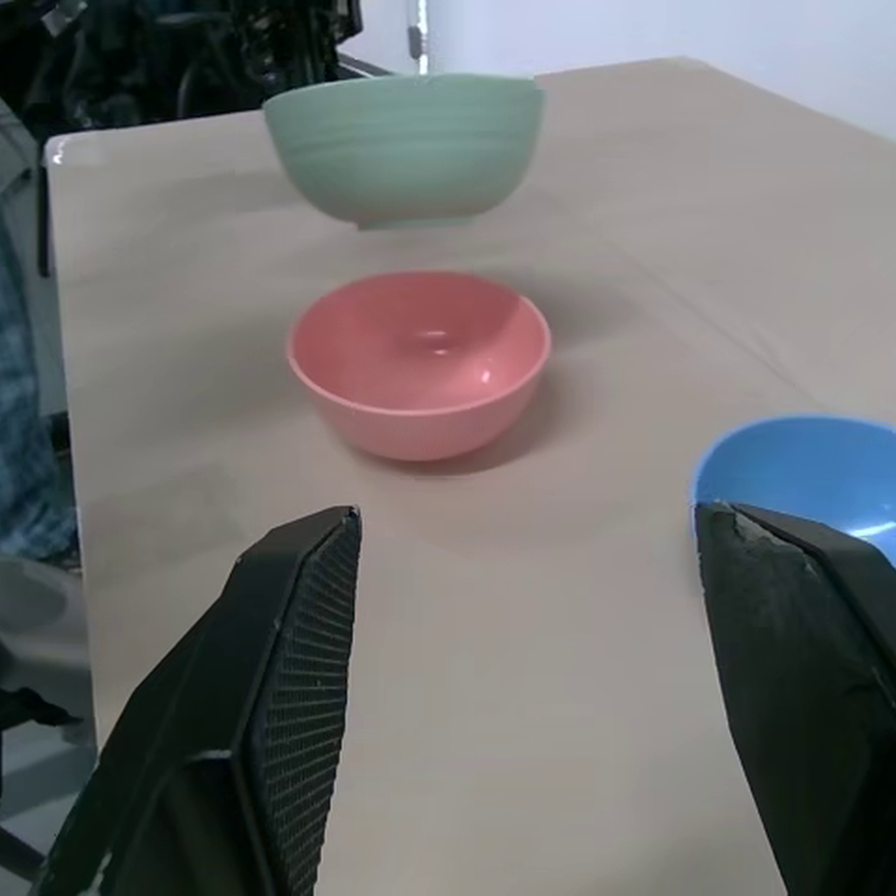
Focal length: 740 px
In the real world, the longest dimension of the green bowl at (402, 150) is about 12 centimeters.
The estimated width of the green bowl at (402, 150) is 6 centimeters.
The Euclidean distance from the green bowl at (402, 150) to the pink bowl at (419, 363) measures 13 centimeters.
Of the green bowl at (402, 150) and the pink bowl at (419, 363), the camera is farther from the pink bowl.
